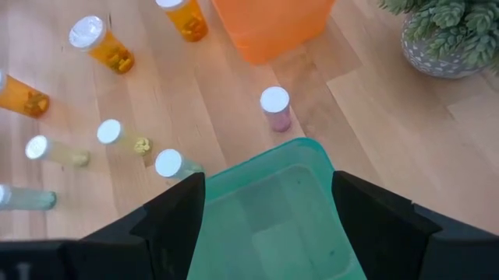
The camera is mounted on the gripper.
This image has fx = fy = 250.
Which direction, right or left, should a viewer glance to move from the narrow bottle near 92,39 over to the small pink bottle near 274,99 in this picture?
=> right
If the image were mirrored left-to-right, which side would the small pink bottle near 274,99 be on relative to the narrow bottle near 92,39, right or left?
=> left
